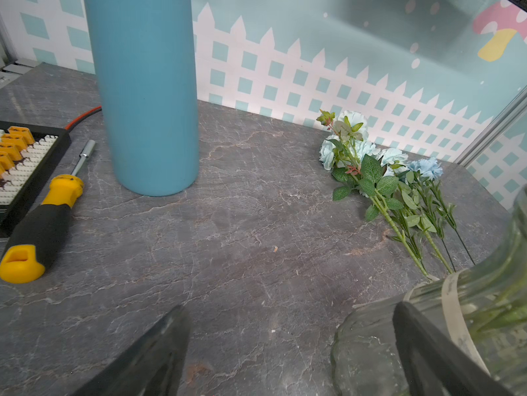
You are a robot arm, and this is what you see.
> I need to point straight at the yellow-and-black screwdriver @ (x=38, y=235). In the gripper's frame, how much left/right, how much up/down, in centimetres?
left by 21.5, then down by 2.8
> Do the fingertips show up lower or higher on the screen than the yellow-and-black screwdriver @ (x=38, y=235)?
Lower.
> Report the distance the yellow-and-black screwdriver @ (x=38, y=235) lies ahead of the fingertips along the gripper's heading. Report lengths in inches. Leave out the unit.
3.6
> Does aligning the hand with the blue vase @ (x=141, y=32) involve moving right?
No.
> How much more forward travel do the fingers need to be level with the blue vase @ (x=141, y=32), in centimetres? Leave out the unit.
14.2
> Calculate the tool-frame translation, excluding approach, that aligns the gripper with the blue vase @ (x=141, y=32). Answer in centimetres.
left by 11.6, then up by 11.4
